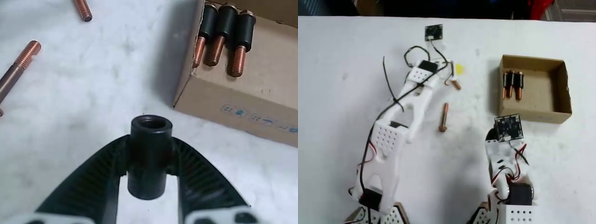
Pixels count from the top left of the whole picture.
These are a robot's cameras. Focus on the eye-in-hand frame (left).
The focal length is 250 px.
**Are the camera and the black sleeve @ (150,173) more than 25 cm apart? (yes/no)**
no

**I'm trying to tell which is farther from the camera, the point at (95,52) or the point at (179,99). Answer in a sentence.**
That's the point at (95,52).

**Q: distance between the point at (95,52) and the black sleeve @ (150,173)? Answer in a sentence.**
I get 13.9 cm.

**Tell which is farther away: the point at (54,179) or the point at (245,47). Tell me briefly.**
The point at (245,47).

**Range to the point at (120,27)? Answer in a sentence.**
That's 24.1 cm.

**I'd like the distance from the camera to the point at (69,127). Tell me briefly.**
Depth: 19.3 cm.

